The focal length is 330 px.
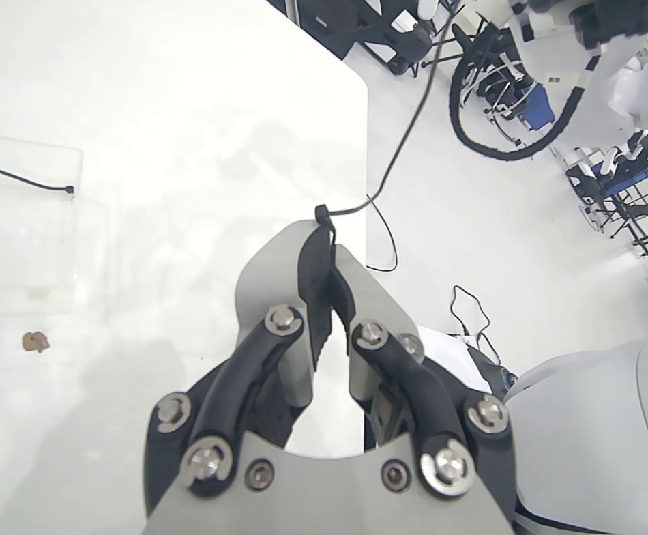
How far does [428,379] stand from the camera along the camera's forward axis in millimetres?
77

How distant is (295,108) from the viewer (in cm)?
42.0

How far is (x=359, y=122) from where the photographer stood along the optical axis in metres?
0.51

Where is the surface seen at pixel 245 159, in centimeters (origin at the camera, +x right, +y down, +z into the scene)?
(-8.1, -11.2, 33.1)

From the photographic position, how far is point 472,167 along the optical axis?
2.75m

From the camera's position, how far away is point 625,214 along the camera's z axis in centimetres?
434.6

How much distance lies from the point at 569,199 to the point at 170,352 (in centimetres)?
492.3

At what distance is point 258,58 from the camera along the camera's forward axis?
41.8 cm

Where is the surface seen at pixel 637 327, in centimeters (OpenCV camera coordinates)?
(341.3, 67.6, 337.7)

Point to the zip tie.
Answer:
(408, 125)

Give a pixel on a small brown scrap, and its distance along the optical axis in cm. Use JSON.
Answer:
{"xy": [35, 342], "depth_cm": 18.1}

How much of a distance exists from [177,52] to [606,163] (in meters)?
5.37

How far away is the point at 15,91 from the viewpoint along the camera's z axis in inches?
8.82

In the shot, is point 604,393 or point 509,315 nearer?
point 604,393

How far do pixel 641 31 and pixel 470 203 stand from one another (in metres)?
2.61

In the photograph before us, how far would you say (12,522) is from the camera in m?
0.15

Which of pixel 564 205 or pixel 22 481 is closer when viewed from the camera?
pixel 22 481

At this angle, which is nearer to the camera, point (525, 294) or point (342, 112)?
point (342, 112)

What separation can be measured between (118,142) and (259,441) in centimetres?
28.2
